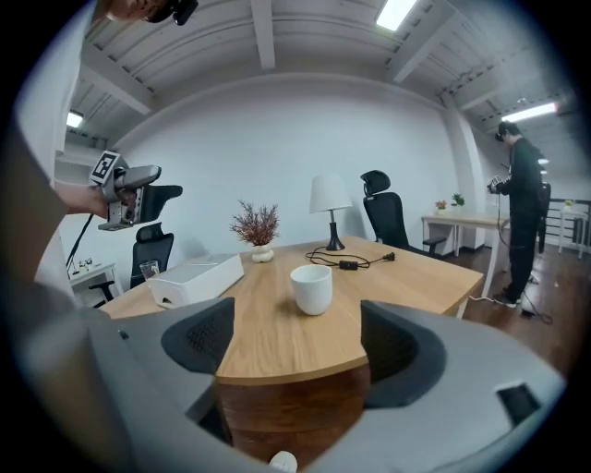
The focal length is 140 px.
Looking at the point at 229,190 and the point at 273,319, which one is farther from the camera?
the point at 229,190

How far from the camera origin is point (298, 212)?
1.330 m

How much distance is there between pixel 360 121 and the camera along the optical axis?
1210 millimetres

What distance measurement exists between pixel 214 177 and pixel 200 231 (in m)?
0.577

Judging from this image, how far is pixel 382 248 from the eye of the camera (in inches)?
22.09

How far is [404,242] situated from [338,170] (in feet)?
2.931

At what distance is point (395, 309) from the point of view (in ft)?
0.199

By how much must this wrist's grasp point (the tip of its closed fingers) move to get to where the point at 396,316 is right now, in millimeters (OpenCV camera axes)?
(55, -13, -53)

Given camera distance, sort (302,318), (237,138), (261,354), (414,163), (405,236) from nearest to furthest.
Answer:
(261,354) → (302,318) → (405,236) → (237,138) → (414,163)

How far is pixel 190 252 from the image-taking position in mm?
1336

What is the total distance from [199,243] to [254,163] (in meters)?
1.026

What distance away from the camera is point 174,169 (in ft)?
3.873

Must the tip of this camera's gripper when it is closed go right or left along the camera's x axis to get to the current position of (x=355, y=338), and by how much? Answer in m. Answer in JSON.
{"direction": "right", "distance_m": 0.093}

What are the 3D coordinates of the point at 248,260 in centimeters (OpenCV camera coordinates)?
(-24.7, 13.2, 68.0)

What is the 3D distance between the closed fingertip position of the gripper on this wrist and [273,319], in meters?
0.176

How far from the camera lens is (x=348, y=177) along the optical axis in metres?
1.301

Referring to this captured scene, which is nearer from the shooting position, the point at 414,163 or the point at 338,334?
the point at 338,334

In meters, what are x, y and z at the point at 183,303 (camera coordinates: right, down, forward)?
(-0.265, 0.161, 0.251)

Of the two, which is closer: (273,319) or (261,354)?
(261,354)

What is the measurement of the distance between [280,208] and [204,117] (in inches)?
54.30

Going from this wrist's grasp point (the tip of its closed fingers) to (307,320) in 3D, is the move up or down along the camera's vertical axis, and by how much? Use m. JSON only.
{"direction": "down", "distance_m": 0.102}

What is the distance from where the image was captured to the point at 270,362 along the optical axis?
0.485 ft

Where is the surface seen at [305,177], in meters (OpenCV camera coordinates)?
(0.075, -0.541, 1.281)

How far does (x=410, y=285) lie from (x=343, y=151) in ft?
4.597

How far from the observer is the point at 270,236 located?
591 millimetres

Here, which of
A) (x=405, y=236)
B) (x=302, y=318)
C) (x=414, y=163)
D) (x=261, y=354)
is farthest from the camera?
(x=414, y=163)

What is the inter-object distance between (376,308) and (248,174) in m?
1.429
